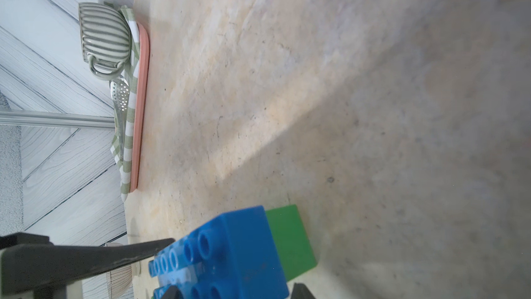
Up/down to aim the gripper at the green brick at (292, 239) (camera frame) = up
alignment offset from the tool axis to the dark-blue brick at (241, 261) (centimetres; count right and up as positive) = [+0.0, +3.1]
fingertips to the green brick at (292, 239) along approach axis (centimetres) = 1.5
